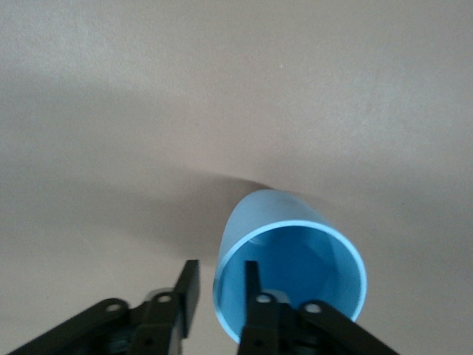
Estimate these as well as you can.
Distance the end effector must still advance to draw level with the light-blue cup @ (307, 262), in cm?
3.0cm more.
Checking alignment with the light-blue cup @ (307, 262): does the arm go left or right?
right
